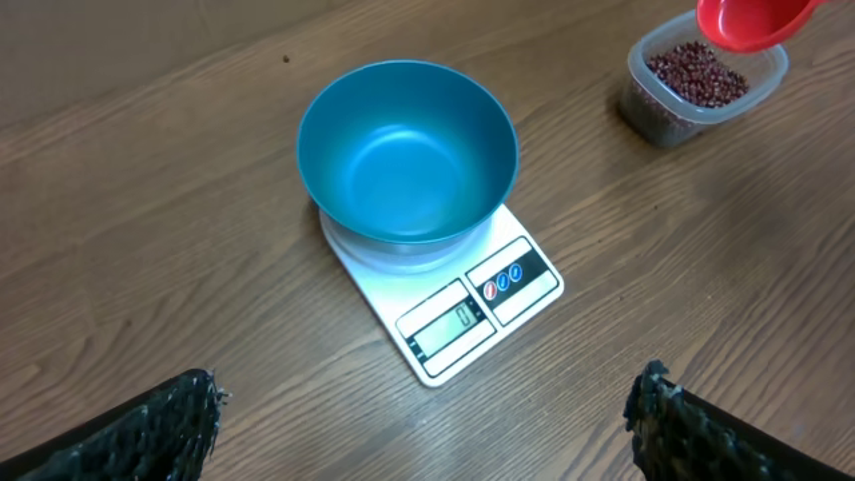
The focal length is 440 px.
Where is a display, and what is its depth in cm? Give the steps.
Position in the image: (458, 319)
Opposite edges: (419, 347), (471, 311)
Apparent span = sqrt((471 - 419)^2 + (347 - 311)^2) = 63 px
Actual span: about 5.2 cm
Distance = focal length * actual span / apparent span = 440 * 5.2 / 63 = 36.3 cm
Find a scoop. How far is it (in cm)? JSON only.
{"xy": [746, 26], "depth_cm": 28.6}
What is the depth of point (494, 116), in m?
0.351
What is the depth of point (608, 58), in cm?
52.8
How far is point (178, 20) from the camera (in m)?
0.435
